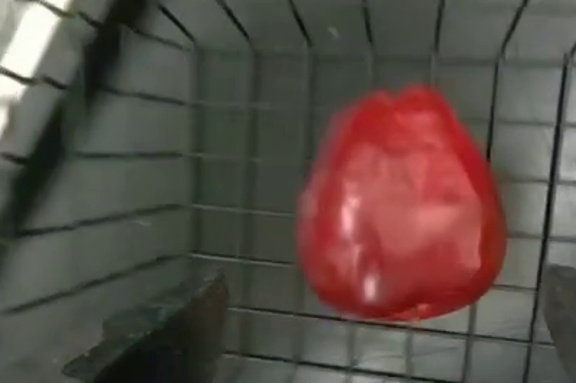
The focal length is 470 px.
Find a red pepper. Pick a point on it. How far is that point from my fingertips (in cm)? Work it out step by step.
Where the fingertips would meet: pixel (389, 284), depth ≈ 11.0 cm
Red pepper: pixel (401, 221), depth ≈ 14.7 cm
Ahead = object depth − fingertip depth = 14.7 − 11.0 = 3.7 cm
Right of the fingertips ≈ 0.7 cm
Down from the fingertips ≈ -1.3 cm
Straight-line distance = √(ahead² + right² + down²) = √(3.7² + 0.7² + (-1.3)²) = 4.0 cm
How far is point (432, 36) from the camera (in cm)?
20.9
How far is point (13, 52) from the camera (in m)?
0.230
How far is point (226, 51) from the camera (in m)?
0.224
